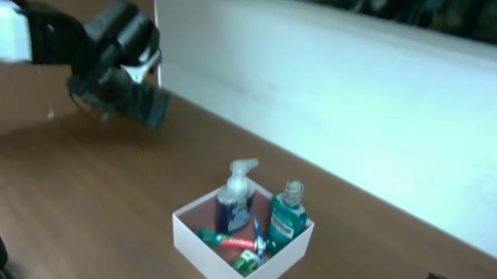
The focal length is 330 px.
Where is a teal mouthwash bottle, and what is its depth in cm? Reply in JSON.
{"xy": [288, 212], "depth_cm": 59.6}
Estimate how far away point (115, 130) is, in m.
1.01
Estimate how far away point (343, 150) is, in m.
0.88
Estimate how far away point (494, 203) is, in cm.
69.3
